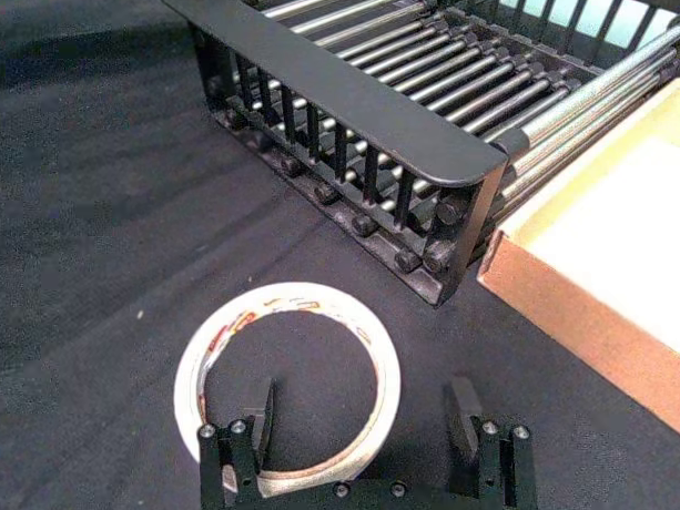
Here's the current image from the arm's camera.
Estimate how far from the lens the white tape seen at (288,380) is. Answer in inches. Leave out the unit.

7.5

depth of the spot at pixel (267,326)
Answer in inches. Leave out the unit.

8.2

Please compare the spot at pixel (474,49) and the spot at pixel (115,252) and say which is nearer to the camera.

spot at pixel (115,252)

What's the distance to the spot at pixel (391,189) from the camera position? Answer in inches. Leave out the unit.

9.8

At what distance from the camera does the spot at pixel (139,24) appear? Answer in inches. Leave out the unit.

16.5

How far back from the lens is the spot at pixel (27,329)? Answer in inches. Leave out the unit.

8.1

